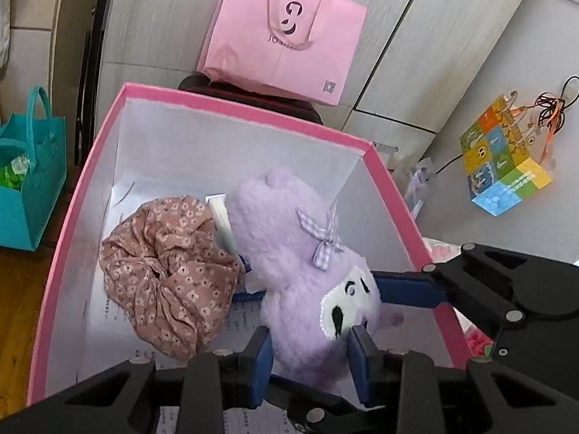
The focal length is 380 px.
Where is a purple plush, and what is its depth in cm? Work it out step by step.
Position in the image: (303, 289)
Edges: (240, 186), (344, 352)
Size in the image = sqrt((344 - 240)**2 + (352 - 186)**2) = 196 px
Physical size ~ 8.0 cm
Distance = focal length * physical size / size in the image = 380 * 8.0 / 196 = 15.5 cm
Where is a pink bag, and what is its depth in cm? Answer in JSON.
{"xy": [282, 34], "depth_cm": 71.4}
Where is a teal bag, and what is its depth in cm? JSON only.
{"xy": [15, 186], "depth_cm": 61.0}
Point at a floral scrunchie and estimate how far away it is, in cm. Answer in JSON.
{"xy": [169, 278], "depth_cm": 22.3}
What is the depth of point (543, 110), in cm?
77.0
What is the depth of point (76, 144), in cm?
94.1
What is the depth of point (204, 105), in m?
0.253
